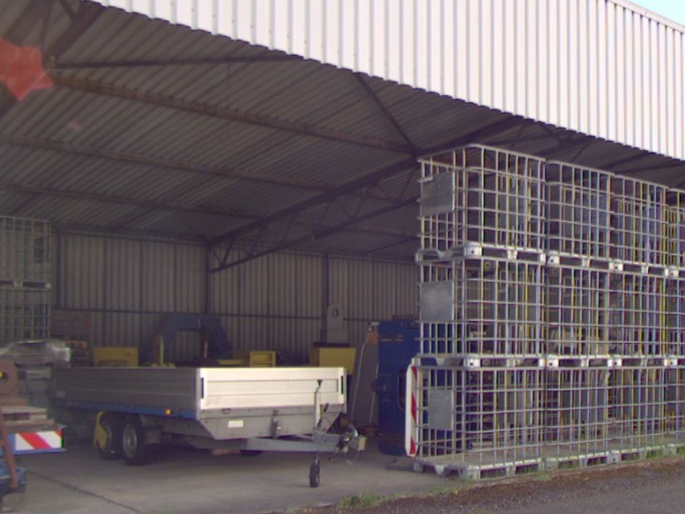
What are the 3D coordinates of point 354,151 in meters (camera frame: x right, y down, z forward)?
(0.27, -1.90, 16.81)

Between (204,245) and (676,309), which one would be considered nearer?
(676,309)

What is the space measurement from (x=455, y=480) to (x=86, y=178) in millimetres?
11625

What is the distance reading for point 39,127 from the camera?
48.9ft

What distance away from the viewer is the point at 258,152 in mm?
16549

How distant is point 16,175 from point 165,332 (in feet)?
18.9

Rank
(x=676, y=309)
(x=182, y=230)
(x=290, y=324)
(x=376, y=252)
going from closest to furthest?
(x=676, y=309), (x=182, y=230), (x=290, y=324), (x=376, y=252)

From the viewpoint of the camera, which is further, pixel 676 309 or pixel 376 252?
pixel 376 252

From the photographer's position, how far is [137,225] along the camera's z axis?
21.9m

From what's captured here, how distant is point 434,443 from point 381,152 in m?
8.45

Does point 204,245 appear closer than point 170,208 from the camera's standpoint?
No

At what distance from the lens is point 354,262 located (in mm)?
26073

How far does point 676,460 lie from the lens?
419 inches

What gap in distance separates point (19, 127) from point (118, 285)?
7442mm

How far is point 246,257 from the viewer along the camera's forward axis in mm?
21591

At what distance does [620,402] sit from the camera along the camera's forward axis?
10381 millimetres

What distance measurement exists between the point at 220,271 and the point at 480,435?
1413 centimetres

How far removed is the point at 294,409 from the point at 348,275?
16472 millimetres

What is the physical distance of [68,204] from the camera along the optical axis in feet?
65.2

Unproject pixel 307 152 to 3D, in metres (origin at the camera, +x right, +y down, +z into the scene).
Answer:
(-0.63, -1.88, 16.77)

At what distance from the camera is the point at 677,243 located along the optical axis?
12754mm

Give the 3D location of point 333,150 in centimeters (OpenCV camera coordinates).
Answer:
(-13, -190, 1674)

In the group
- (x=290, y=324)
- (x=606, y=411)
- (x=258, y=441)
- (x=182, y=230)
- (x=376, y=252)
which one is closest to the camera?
(x=258, y=441)
